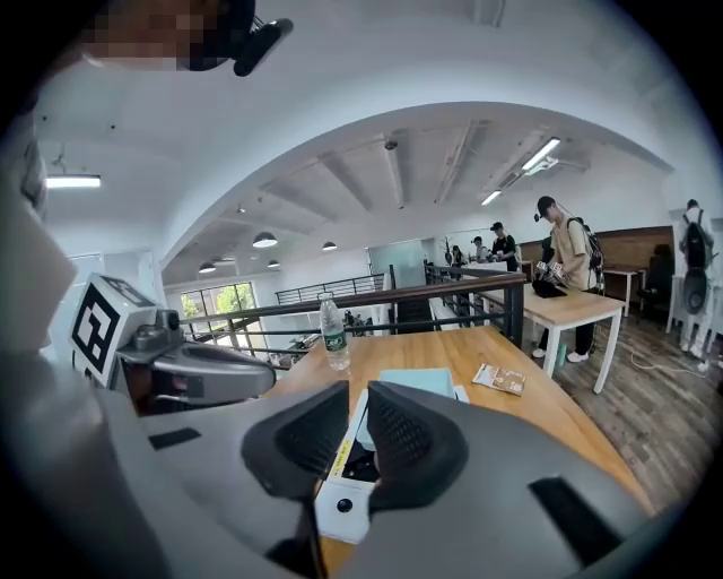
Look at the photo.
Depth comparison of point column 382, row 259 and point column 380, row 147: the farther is point column 382, row 259.
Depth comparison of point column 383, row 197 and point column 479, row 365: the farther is point column 383, row 197.
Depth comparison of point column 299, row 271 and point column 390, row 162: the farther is point column 299, row 271.
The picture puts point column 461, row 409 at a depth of 0.2 ft.
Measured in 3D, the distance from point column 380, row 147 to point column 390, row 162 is 1.3 ft.
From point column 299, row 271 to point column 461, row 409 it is 23.0 ft.
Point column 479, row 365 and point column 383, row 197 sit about 18.5 ft from each other.
